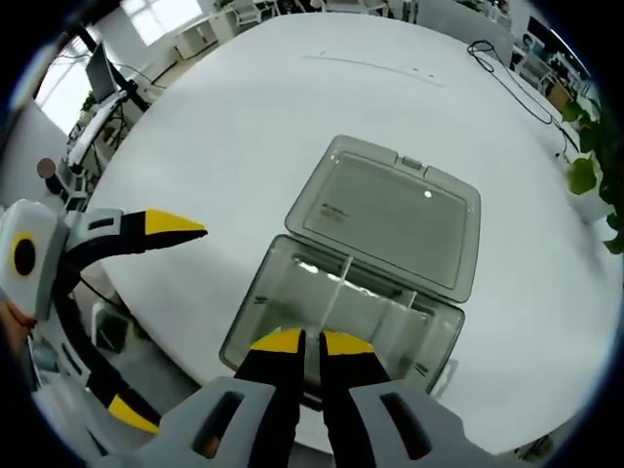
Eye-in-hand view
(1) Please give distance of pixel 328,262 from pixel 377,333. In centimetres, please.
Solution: Best guess: 7.9 cm.
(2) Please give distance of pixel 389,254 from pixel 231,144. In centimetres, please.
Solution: Best guess: 24.5 cm.
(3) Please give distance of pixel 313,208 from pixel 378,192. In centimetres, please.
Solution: Best guess: 6.1 cm.
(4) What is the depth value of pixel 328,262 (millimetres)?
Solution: Roughly 164 mm from the viewpoint.
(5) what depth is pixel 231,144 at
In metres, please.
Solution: Maybe 0.251 m.
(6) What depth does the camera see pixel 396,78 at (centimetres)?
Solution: Somewhere near 25.9 cm.
